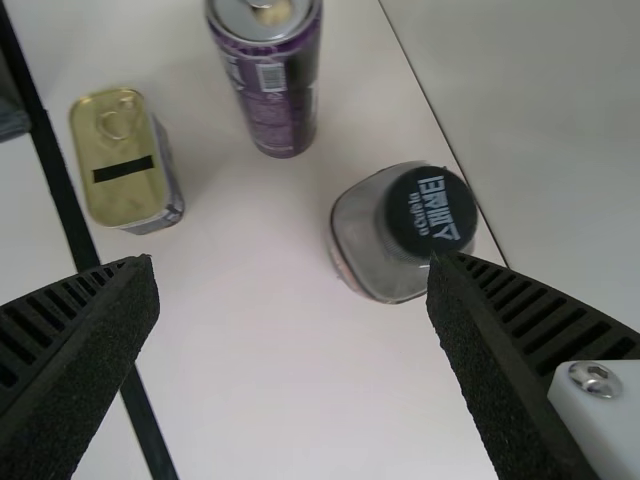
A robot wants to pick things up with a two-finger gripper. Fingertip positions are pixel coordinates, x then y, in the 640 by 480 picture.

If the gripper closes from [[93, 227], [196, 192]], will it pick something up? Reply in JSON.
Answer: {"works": true}

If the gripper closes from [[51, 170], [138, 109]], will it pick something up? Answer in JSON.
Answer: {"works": false, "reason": "finger_hits_object"}

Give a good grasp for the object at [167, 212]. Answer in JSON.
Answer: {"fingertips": [[101, 231], [189, 167]]}

